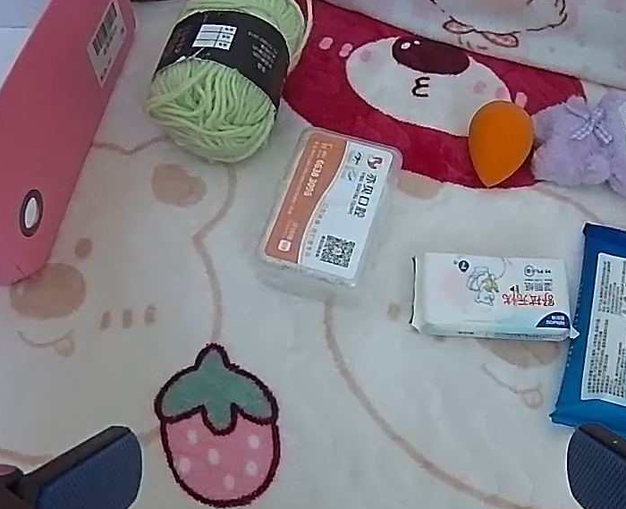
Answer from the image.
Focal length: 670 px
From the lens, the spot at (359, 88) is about 42.9 centimeters away.
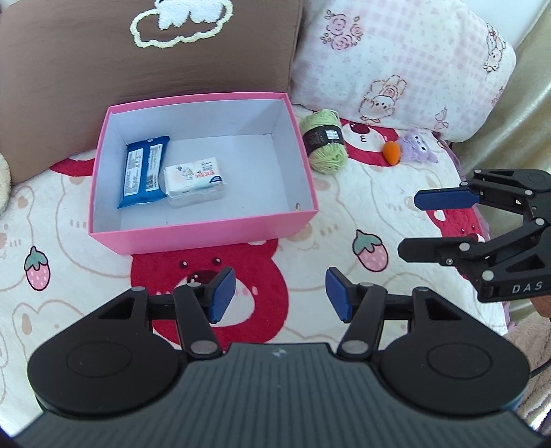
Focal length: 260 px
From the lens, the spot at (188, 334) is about 6.4 centimeters away.
